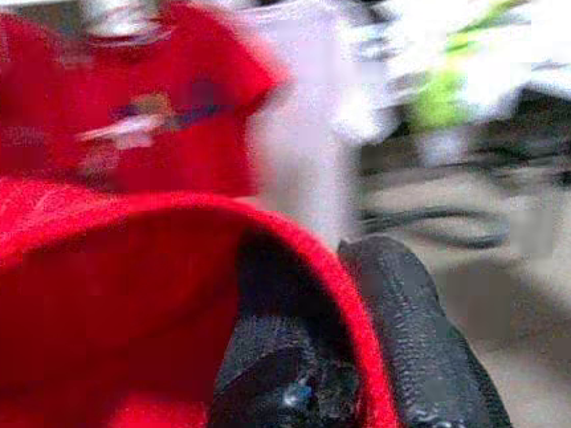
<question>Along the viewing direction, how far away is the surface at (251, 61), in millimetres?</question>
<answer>~860 mm.</answer>
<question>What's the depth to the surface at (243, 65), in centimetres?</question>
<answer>~86 cm.</answer>
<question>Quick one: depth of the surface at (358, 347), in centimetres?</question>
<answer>~6 cm.</answer>
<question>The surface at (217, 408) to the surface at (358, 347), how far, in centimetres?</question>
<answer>~2 cm.</answer>
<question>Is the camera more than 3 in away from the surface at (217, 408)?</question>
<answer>No.</answer>
